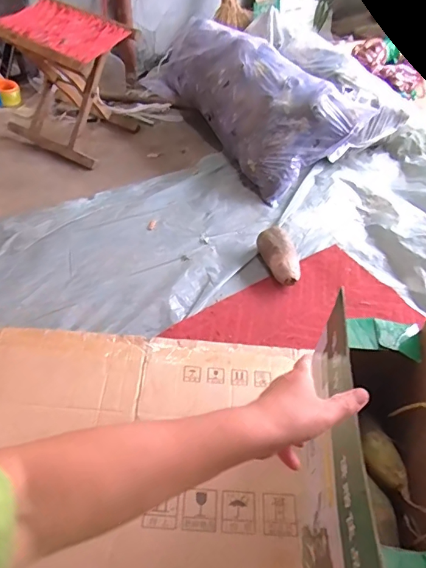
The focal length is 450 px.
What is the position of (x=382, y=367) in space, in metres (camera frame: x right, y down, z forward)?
(0.273, 0.135, 0.721)

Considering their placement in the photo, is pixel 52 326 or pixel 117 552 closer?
pixel 117 552

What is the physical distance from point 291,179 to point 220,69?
0.41 meters

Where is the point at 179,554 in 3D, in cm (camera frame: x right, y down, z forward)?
(-5.1, 41.4, 68.3)

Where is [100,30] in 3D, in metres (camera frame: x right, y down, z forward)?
(-0.303, -0.684, 1.206)

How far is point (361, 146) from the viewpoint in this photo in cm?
138.9

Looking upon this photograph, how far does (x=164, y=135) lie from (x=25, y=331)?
32.63 inches

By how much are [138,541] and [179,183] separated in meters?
0.91

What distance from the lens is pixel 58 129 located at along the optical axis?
4.895 ft

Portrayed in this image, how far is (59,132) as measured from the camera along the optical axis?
4.755 ft

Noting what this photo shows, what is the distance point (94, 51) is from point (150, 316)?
2.386 feet

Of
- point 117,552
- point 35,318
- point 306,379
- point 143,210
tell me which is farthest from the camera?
point 143,210

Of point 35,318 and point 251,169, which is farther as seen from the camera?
point 251,169

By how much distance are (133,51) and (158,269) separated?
960mm

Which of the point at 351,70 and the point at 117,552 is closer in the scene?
the point at 117,552

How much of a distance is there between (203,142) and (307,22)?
105.4 centimetres

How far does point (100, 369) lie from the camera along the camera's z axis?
87.3 centimetres

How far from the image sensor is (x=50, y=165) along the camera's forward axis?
1309mm

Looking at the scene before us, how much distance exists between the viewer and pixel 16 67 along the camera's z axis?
1667 mm

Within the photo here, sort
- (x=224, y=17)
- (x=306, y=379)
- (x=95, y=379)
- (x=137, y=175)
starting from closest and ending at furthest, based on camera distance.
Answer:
(x=306, y=379) → (x=95, y=379) → (x=137, y=175) → (x=224, y=17)

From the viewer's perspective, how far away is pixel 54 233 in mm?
1120

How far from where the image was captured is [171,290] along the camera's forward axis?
3.310 ft

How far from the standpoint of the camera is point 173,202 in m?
1.24
